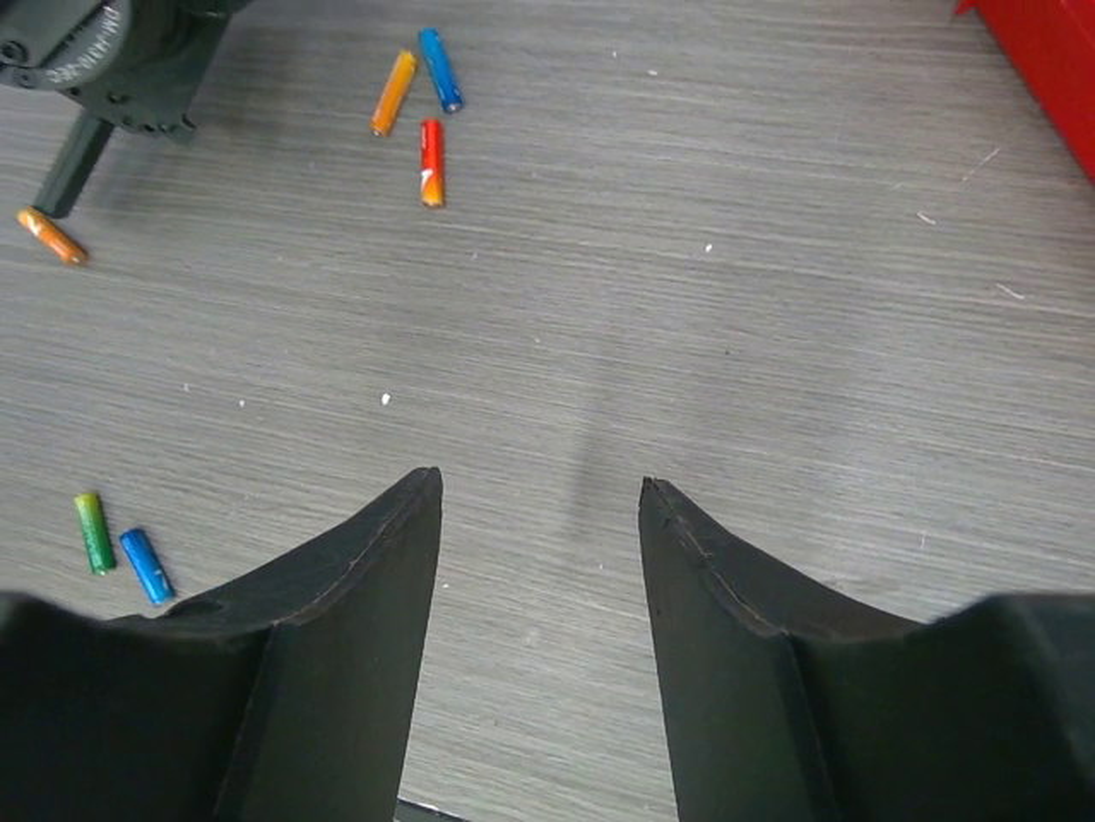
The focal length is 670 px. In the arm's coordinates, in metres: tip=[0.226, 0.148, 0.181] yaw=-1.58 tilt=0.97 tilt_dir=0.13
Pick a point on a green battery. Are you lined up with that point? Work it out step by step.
Green battery: pixel (93, 523)
Spot straight below the gripper: (616, 479)
Error right in the image ≈ -0.275 m
Error up in the image ≈ -0.026 m
Image right, in the arm's axes = (cos(yaw), sin(yaw)) = (cos(-1.58), sin(-1.58)) = (-0.009, -1.000)
Image up, in the arm's axes = (-sin(yaw), cos(yaw)) = (1.000, -0.009)
Move = error right × image right + error up × image up = -0.275 × (-0.009, -1.000) + (-0.026) × (1.000, -0.009) = (-0.024, 0.275) m
New position = tip + move = (0.226, 0.148) + (-0.024, 0.275) = (0.202, 0.423) m
Distance to move = √((-0.024)² + 0.275²) = 0.276 m
Lined up (within 0.02 m)? 0.276 ≥ 0.02, so no
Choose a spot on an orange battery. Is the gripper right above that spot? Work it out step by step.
Orange battery: pixel (397, 86)
Spot straight below the gripper: (616, 479)
Error right in the image ≈ -0.107 m
Error up in the image ≈ 0.195 m
Image right, in the arm's axes = (cos(yaw), sin(yaw)) = (cos(-1.58), sin(-1.58)) = (-0.009, -1.000)
Image up, in the arm's axes = (-sin(yaw), cos(yaw)) = (1.000, -0.009)
Move = error right × image right + error up × image up = -0.107 × (-0.009, -1.000) + 0.195 × (1.000, -0.009) = (0.196, 0.105) m
New position = tip + move = (0.226, 0.148) + (0.196, 0.105) = (0.422, 0.253) m
Distance to move = √(0.196² + 0.105²) = 0.222 m
Lined up (within 0.02 m)? 0.222 ≥ 0.02, so no
